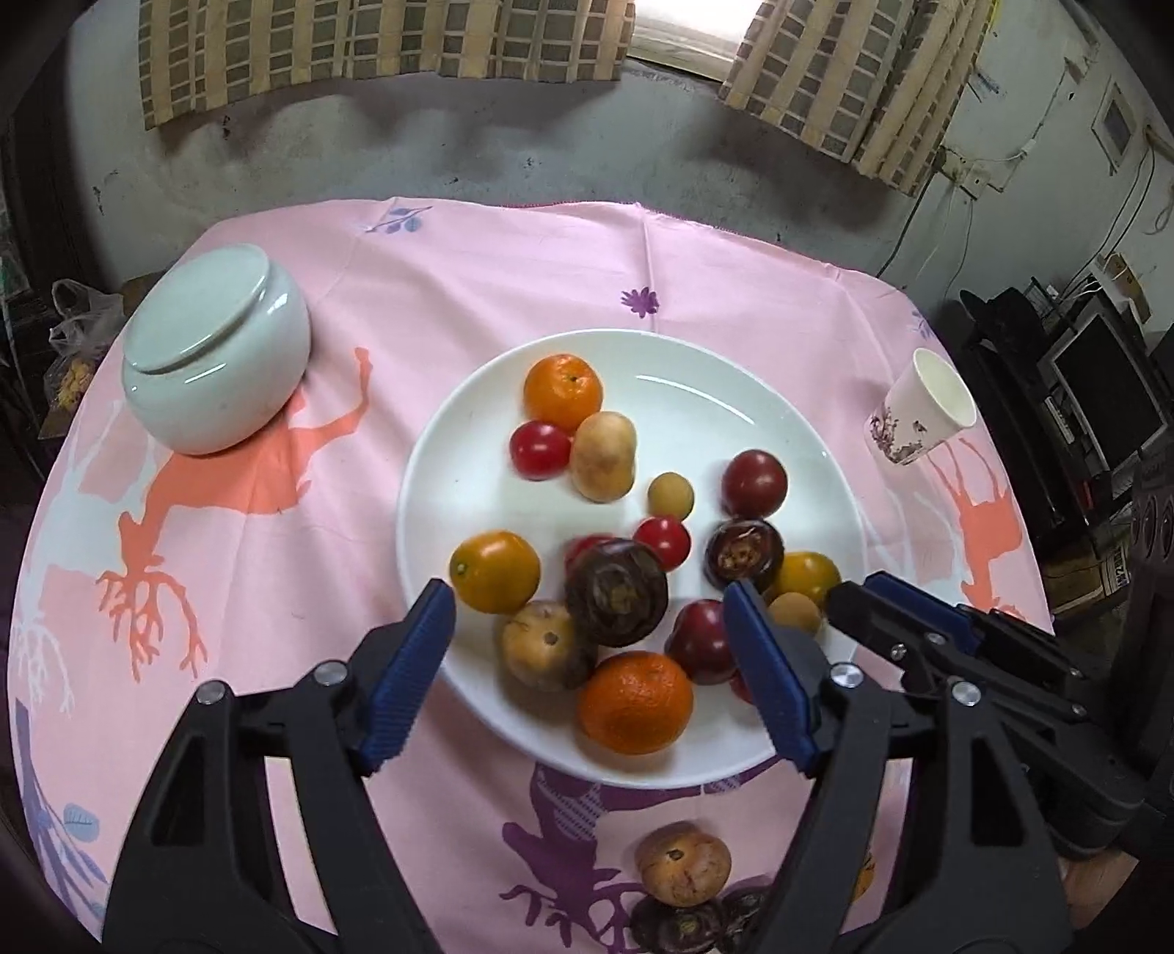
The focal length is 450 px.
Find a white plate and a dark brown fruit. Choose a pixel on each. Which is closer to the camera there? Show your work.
White plate: pixel (660, 352), depth ≈ 28.4 cm
Dark brown fruit: pixel (618, 590), depth ≈ 16.5 cm
Depths: 16.5 < 28.4
Closer: dark brown fruit
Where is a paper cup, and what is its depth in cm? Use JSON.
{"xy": [924, 411], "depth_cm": 25.4}
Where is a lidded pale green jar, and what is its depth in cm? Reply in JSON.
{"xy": [216, 352], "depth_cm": 17.3}
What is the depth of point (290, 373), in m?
0.227
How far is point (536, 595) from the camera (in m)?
0.213
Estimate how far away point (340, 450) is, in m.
0.231
